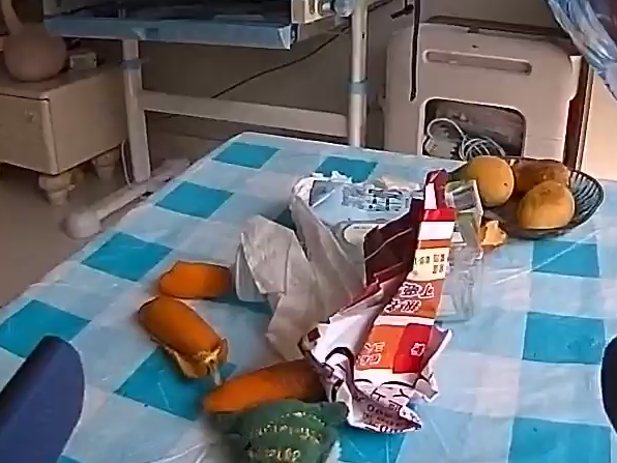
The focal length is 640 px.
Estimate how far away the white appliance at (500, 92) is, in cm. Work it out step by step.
Actual size ≈ 34.9 cm
Edge pixels: (388, 83), (572, 99)
Size in pixels = √((572 - 388)² + (99 - 83)²) = 185 px
Distance = focal length × actual size / size in pixels = 640 × 34.9 / 185 = 120.7 cm
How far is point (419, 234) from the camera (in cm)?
32.5
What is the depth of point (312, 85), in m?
1.510
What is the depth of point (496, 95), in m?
1.145
